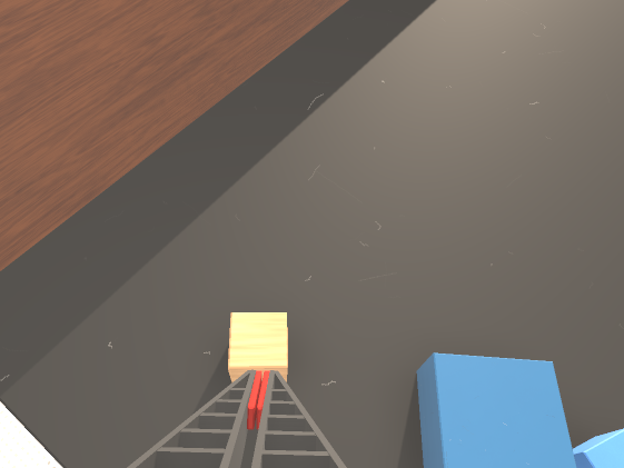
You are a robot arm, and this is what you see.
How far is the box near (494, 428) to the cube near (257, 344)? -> 163 mm
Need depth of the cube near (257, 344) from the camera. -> 325 mm
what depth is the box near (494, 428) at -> 301 mm
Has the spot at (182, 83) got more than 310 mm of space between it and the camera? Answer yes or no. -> yes
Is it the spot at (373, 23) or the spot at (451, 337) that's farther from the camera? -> the spot at (373, 23)
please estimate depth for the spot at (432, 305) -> 395 mm
